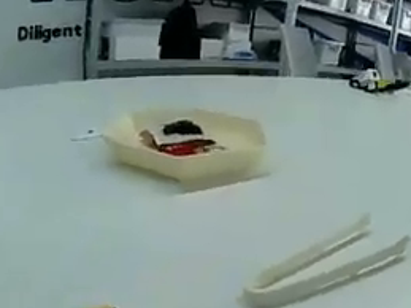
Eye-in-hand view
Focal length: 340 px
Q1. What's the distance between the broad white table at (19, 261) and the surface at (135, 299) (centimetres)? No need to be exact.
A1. 10cm

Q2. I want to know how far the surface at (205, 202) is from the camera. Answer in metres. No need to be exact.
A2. 0.32m

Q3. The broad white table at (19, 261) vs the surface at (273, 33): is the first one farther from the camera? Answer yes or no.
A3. No

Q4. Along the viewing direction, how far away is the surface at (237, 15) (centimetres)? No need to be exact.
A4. 296cm

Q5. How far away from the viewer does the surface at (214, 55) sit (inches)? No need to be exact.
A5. 103in

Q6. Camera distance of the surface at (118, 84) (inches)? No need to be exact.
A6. 37in

